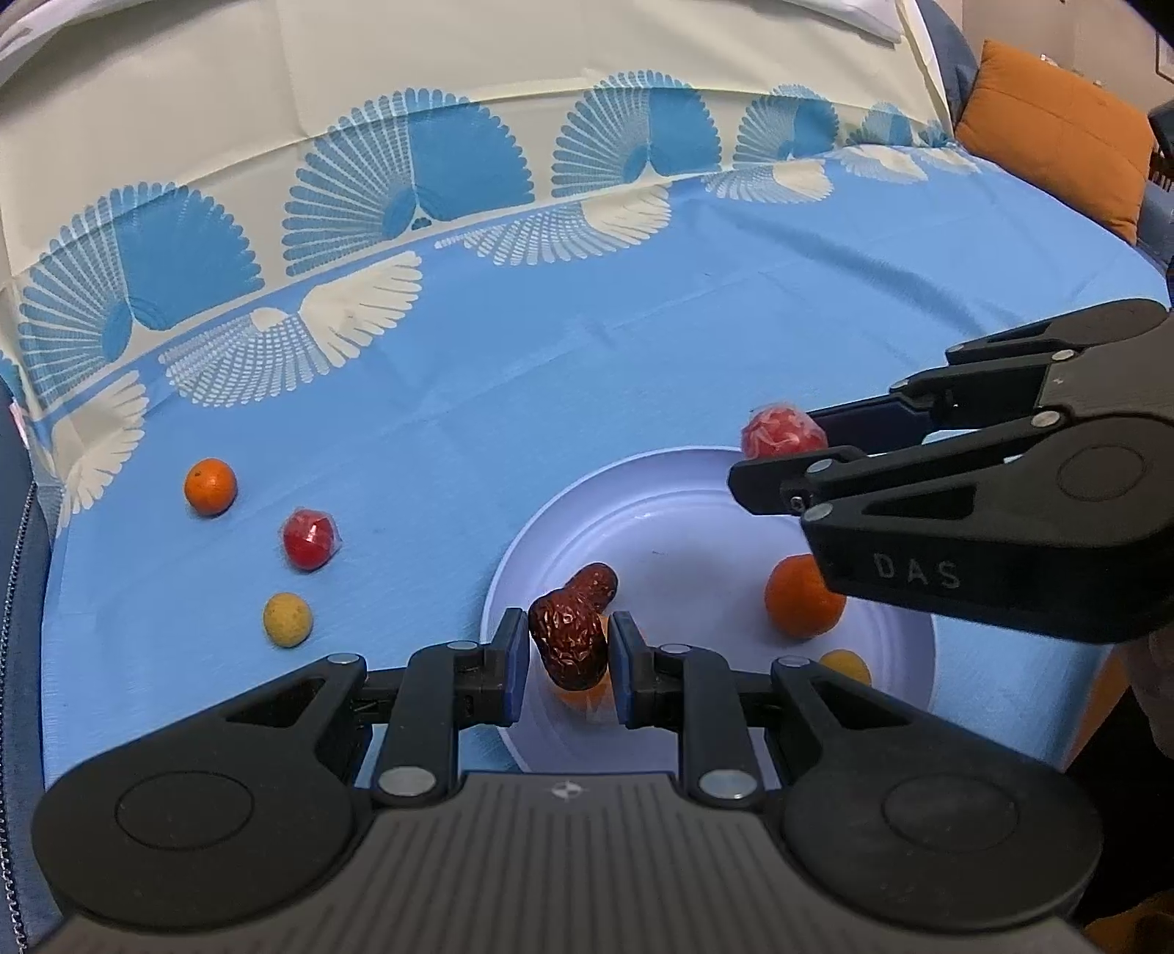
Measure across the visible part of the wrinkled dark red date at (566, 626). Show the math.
Actual size ≈ 2.9 cm
Edge pixels: (552, 592), (592, 687)
Apparent size = sqrt((592 - 552)^2 + (687 - 592)^2) = 103 px
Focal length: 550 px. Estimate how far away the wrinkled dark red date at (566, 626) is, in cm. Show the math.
Distance = focal length * actual size / apparent size = 550 * 2.9 / 103 = 15.5 cm
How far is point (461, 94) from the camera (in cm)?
44.7
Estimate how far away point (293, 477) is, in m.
0.329
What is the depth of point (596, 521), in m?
0.274
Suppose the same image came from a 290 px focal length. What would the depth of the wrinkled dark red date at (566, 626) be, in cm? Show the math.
Distance = focal length * actual size / apparent size = 290 * 2.9 / 103 = 8.2 cm
